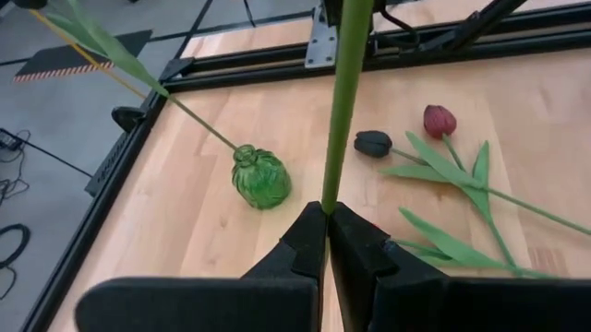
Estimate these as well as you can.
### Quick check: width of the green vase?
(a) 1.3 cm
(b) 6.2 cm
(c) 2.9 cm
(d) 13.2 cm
b

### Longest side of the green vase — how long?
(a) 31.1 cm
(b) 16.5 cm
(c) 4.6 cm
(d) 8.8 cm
d

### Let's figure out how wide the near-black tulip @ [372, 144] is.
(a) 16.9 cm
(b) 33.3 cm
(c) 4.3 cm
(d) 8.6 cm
c

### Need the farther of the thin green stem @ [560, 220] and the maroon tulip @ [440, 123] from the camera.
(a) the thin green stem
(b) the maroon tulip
b

